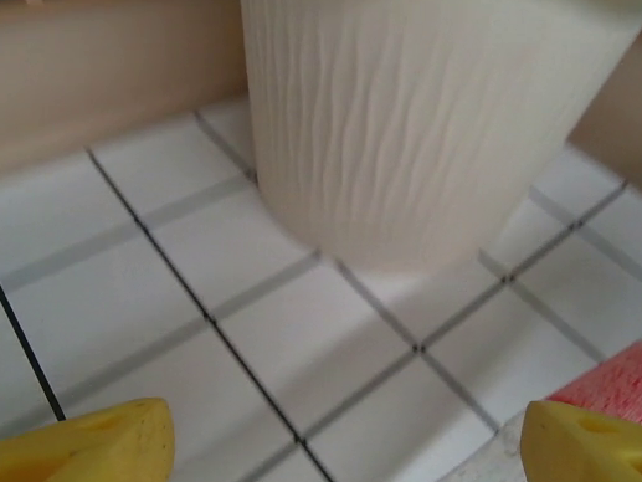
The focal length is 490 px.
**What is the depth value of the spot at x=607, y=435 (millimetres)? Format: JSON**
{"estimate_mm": 73}

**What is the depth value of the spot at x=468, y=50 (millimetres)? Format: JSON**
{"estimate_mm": 210}

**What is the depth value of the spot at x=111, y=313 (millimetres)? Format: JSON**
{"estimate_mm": 326}

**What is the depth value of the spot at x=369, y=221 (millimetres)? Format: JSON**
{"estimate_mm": 316}

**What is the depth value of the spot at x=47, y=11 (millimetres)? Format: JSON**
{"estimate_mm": 372}

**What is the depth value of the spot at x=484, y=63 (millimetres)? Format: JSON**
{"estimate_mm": 215}

